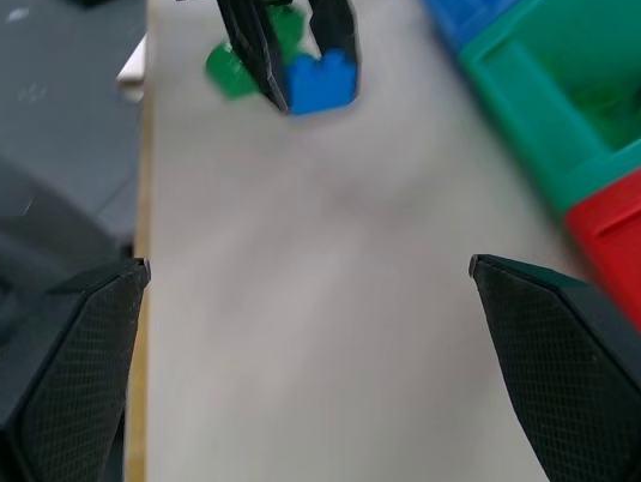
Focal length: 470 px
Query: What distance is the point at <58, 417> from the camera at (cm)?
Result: Roughly 6.0 cm
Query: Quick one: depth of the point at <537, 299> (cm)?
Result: Roughly 8.2 cm
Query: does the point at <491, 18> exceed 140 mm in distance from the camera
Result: Yes
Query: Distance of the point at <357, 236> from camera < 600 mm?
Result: Yes
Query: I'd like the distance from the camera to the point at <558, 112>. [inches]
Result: Roughly 9.0 in
